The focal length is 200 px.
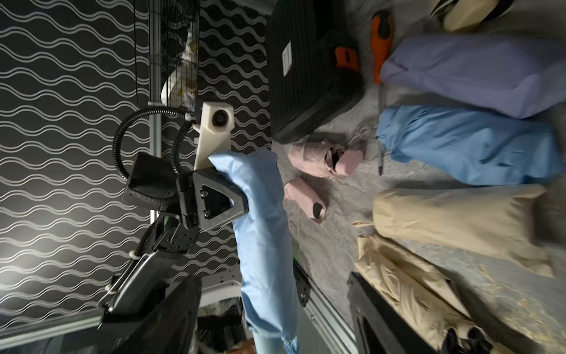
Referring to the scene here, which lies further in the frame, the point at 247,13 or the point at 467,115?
the point at 247,13

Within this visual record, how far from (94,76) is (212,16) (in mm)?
376

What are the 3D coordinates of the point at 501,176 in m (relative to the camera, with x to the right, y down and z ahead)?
(0.216, 0.003, 0.187)

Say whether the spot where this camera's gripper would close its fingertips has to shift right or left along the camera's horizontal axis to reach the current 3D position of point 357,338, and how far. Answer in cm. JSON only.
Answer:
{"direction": "right", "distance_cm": 3.3}

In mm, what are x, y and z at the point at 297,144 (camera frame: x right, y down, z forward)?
(58, -68, 501)

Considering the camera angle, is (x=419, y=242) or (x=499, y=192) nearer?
(x=499, y=192)

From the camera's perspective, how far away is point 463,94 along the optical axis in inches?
8.60

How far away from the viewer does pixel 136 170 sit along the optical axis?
27.7 centimetres

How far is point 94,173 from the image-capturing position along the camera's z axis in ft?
1.91

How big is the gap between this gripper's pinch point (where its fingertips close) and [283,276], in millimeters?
115

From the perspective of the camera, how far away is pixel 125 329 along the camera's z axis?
1.235ft

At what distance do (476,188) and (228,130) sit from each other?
11.38 inches

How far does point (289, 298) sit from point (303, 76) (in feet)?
1.30

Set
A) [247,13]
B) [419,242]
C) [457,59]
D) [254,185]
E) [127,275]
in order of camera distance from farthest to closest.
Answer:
[247,13], [127,275], [419,242], [457,59], [254,185]

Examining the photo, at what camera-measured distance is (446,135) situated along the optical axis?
0.23 m

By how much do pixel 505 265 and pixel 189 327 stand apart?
324 millimetres

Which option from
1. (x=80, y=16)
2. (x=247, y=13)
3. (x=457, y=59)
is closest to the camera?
(x=457, y=59)

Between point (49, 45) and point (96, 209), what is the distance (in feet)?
1.37

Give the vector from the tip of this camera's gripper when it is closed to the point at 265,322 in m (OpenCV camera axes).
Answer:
(-0.009, 0.082, 0.093)

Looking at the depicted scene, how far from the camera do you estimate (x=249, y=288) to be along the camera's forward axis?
0.678ft

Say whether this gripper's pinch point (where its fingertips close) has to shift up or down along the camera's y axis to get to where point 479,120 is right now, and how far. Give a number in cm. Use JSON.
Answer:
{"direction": "up", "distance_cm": 10.2}

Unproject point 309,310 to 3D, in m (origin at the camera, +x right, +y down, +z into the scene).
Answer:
(0.095, 0.338, 0.523)

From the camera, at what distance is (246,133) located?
764mm

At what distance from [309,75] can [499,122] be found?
299mm

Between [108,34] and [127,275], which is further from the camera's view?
[108,34]

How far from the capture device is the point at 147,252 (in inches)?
13.42

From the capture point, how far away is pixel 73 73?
517 mm
